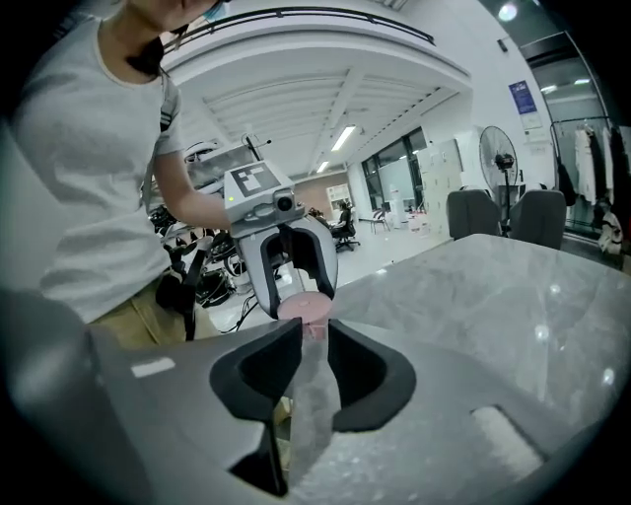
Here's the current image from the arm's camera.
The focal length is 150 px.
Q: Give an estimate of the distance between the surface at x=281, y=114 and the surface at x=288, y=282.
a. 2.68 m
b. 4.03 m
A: a.
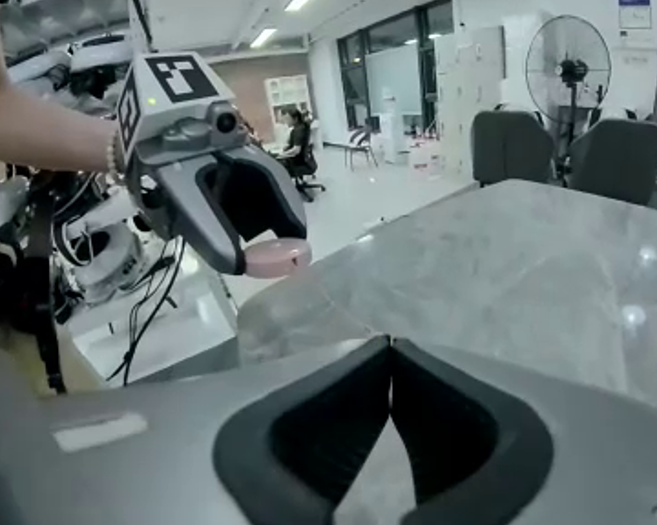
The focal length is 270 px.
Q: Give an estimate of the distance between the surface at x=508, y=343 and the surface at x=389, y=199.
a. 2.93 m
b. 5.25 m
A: a.
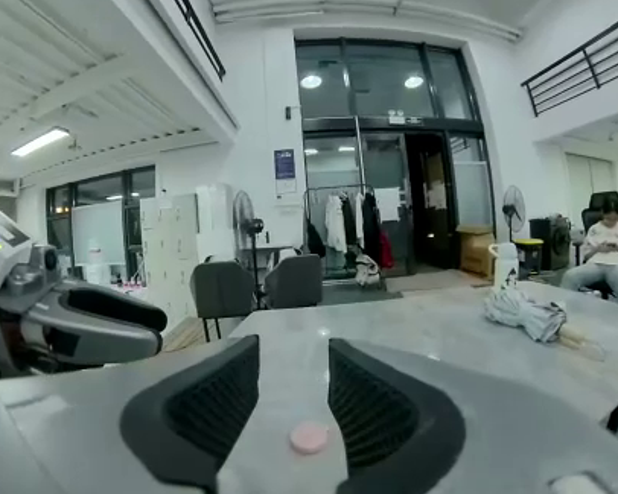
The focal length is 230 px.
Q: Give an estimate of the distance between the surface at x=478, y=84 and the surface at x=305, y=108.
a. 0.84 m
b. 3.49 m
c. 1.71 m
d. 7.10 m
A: b.
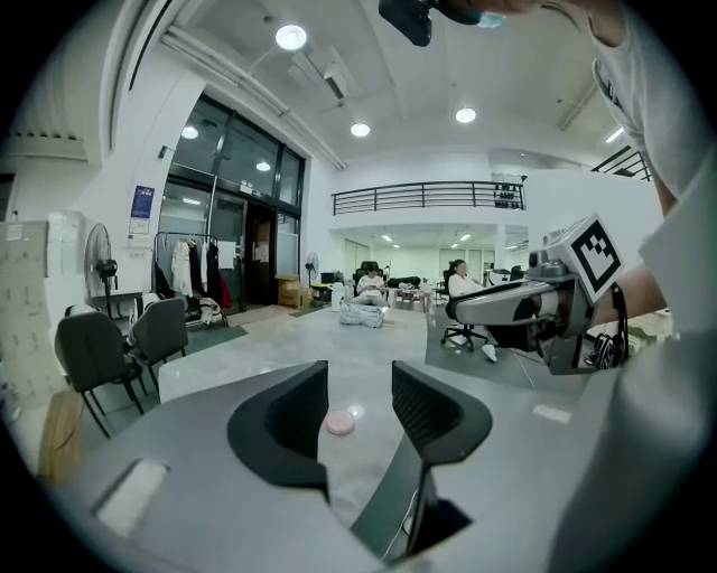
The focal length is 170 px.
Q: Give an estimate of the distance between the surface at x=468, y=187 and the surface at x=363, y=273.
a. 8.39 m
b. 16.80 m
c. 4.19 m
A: c.
